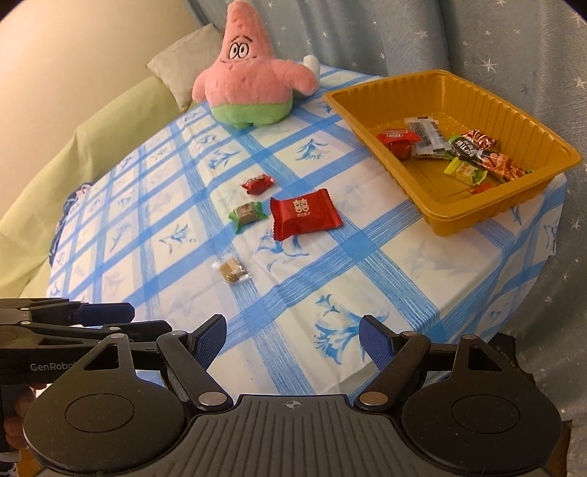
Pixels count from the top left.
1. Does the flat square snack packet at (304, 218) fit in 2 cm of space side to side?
No.
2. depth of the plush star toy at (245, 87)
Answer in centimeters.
37.8 cm.
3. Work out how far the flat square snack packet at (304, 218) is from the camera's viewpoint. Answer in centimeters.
26.0 cm.
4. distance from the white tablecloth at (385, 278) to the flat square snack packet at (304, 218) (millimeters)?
96 mm.
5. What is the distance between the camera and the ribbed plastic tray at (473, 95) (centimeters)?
26.6 cm.
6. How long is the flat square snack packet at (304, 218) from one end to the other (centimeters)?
6.3 cm.
